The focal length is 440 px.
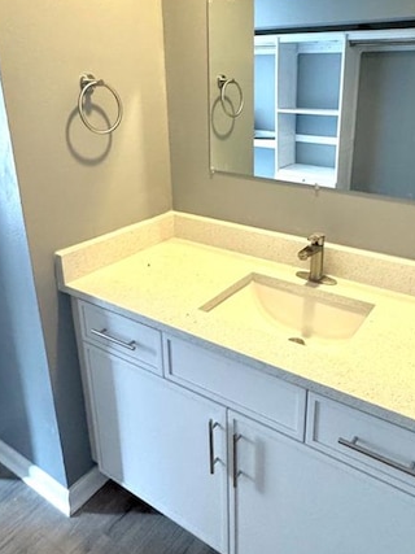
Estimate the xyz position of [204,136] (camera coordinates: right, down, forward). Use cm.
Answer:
(-1, -54, 159)

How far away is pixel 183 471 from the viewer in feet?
4.78

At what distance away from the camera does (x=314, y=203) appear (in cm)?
143

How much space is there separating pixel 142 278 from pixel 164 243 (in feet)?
1.05

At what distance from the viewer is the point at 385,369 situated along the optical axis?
1.02 meters

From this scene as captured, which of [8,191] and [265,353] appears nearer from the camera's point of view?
[265,353]

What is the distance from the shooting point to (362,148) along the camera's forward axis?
1.26 meters

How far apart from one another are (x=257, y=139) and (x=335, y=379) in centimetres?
86

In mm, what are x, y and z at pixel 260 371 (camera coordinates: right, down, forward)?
(136, 223, 1109)

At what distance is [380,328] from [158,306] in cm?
63

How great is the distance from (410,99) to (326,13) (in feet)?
1.19

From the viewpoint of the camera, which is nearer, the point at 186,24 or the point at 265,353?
the point at 265,353

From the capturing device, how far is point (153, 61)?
1533 millimetres

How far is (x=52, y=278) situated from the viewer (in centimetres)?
146

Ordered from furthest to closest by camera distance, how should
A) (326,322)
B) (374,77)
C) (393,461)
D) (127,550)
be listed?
(127,550), (326,322), (374,77), (393,461)

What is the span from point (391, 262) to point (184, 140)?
2.90 ft

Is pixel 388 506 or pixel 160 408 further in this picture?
pixel 160 408

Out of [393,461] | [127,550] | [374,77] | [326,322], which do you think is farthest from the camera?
[127,550]

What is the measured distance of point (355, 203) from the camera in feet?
4.40

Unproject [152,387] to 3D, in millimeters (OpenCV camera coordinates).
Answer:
(-158, 320, 1405)

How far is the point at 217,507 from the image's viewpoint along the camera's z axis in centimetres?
141

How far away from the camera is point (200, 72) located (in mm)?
1500

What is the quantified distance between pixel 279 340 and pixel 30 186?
33.3 inches
